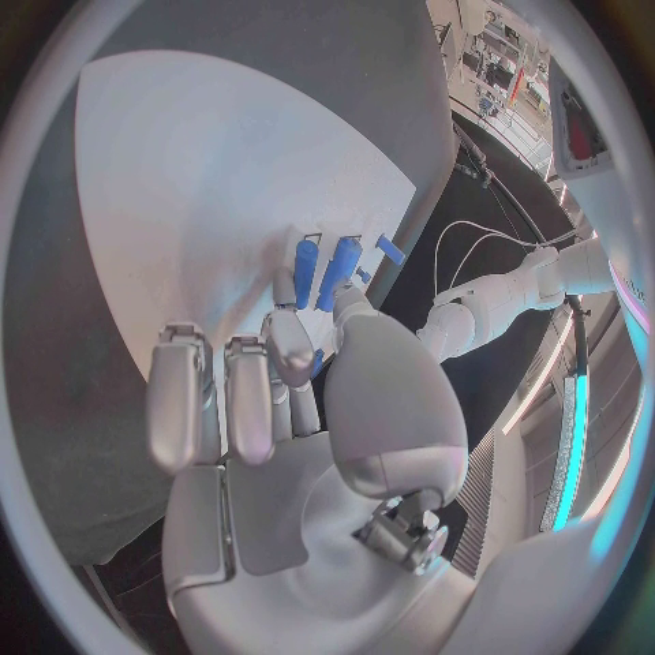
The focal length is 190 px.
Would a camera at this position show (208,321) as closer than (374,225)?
Yes

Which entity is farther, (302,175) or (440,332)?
(440,332)

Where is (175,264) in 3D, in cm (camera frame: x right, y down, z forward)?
(-7.0, -2.4, 7.0)

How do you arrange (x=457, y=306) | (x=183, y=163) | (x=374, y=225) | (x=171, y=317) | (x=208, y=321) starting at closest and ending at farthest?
(x=183, y=163) < (x=171, y=317) < (x=208, y=321) < (x=374, y=225) < (x=457, y=306)

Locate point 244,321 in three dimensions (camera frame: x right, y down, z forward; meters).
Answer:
(-0.059, -0.003, 0.137)

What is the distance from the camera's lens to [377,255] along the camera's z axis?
0.293m

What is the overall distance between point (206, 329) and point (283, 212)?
7.9 cm

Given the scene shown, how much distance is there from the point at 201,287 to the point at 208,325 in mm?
26

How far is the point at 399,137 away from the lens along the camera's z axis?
0.145m

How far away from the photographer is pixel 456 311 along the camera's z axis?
12.07 inches

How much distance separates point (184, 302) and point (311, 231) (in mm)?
98

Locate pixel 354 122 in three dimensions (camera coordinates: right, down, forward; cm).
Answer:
(2.4, -11.7, 9.9)

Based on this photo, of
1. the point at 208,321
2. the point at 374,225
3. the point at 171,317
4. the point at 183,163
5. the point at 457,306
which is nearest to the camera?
the point at 183,163

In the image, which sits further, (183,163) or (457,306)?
(457,306)

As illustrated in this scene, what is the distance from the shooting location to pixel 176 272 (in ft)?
0.239

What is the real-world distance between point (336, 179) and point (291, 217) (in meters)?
0.045

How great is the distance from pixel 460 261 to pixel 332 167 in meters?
0.701

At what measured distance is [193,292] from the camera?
87 mm

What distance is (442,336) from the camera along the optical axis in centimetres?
31.4

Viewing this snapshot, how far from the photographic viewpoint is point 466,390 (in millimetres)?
830

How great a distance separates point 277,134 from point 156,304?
9.2 centimetres

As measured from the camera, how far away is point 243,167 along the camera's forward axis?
70 millimetres

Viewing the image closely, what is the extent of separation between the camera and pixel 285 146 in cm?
7.9
